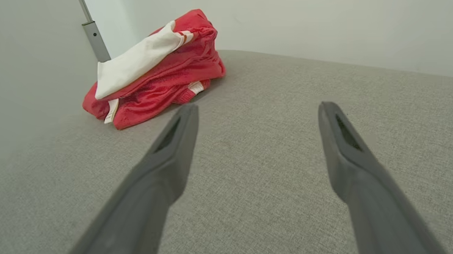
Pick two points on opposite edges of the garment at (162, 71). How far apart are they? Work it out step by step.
Physical size ≈ 20.2 cm
Endpoints: (90, 113), (215, 41)
Size in pixels = sqrt((215 - 90)^2 + (113 - 41)^2) = 144 px
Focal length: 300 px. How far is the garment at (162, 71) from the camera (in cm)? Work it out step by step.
Depth = focal length * physical size / size in pixels = 300 * 20.2 / 144 = 42.1 cm
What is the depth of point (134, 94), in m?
0.402
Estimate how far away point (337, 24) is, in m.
0.642
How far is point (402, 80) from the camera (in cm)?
36.7
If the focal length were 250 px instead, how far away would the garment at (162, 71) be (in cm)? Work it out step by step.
Depth = focal length * physical size / size in pixels = 250 * 20.2 / 144 = 35.1 cm
